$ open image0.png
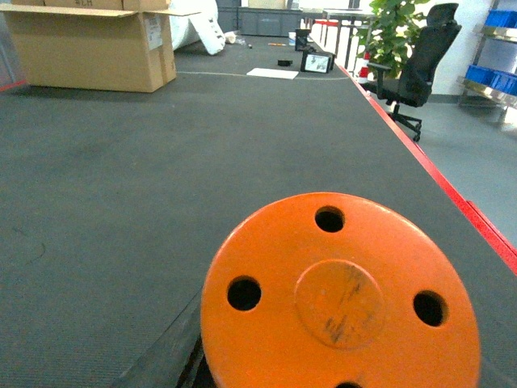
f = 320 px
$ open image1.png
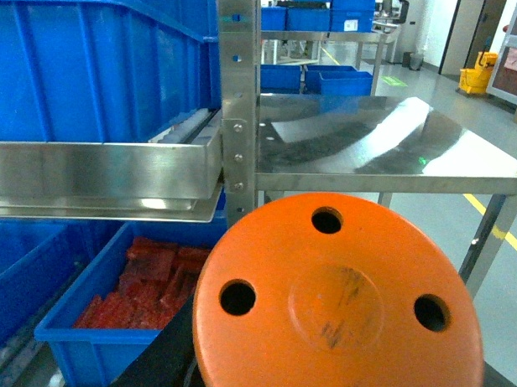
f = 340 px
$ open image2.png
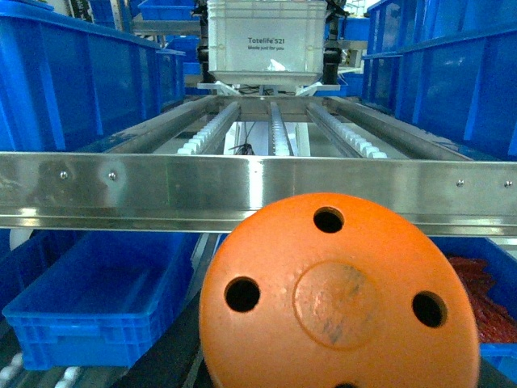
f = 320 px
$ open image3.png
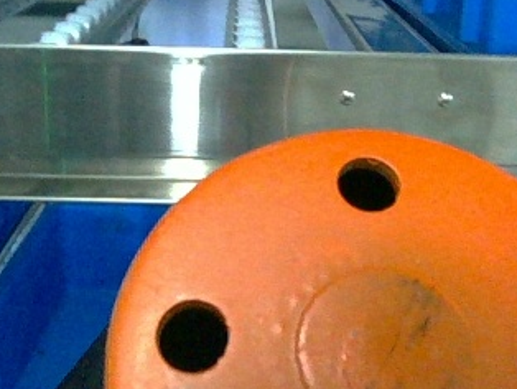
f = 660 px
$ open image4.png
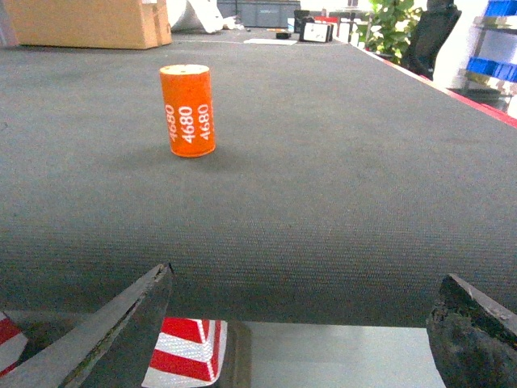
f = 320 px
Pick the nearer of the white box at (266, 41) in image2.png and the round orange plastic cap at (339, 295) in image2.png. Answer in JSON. {"result": "round orange plastic cap"}
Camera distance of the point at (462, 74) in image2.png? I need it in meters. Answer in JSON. {"result_m": 0.53}
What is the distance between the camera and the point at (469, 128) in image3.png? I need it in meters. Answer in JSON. {"result_m": 0.39}
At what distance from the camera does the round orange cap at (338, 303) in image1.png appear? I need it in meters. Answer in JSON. {"result_m": 0.07}
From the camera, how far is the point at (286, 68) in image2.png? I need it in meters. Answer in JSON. {"result_m": 1.04}
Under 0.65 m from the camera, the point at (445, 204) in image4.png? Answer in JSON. {"result": true}
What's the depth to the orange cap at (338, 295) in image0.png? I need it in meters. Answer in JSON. {"result_m": 0.07}
